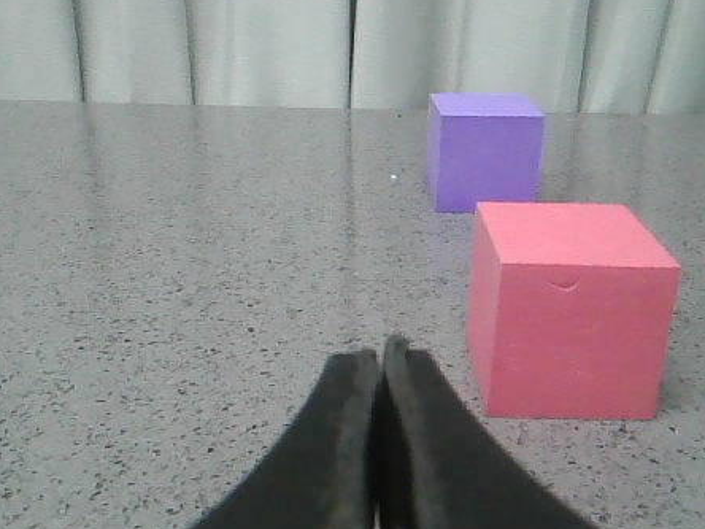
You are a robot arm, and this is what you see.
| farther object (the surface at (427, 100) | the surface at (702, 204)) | The surface at (427, 100). |
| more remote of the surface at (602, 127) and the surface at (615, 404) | The surface at (602, 127). |
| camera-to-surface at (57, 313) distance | 34.2 centimeters. |
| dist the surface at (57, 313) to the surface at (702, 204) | 37.8 centimeters. |
